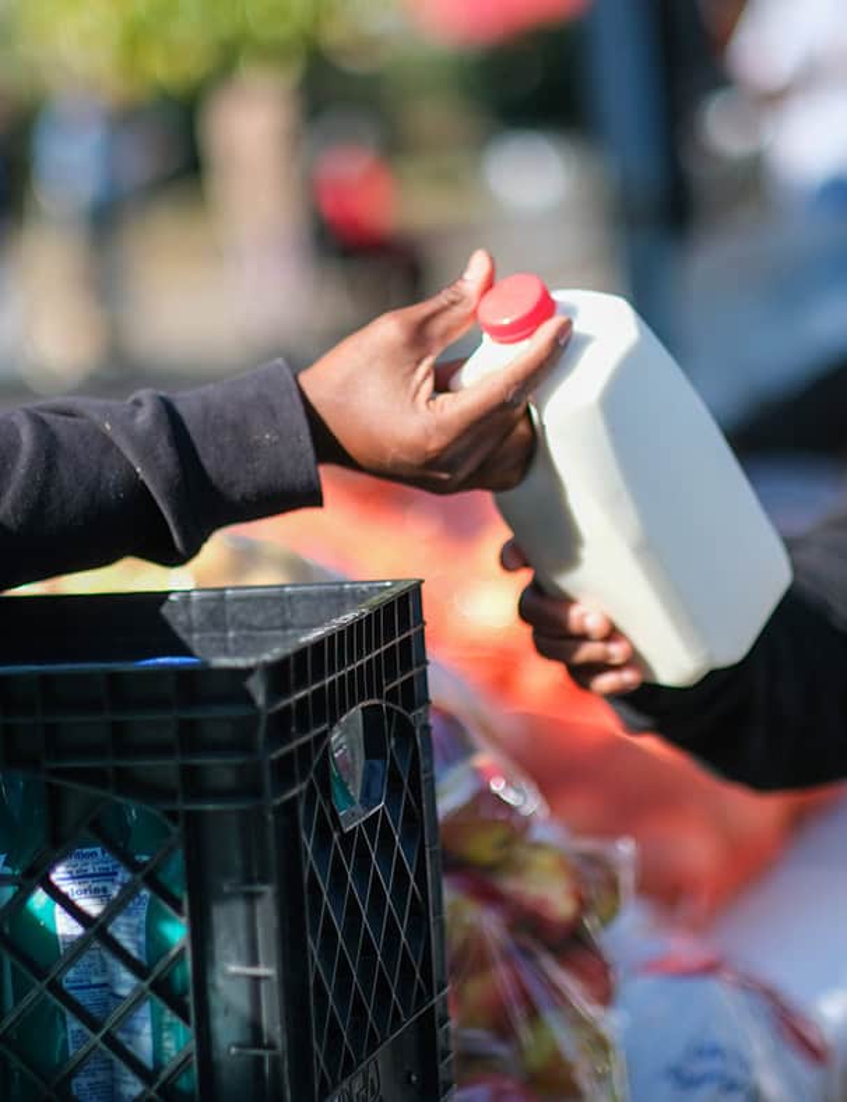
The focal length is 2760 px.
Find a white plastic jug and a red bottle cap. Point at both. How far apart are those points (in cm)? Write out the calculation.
White plastic jug: pixel (633, 486), depth ≈ 144.7 cm
Red bottle cap: pixel (515, 307), depth ≈ 142.6 cm
Difference across the image ≈ 11.1 cm
Depth difference = 144.7 − 142.6 = 2.1 cm
Distance = √(difference across the image² + depth difference²) = √(11.1² + 2.1²) = 11.3 cm
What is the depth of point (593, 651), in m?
1.560
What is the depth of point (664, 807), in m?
2.103
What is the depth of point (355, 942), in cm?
128.4
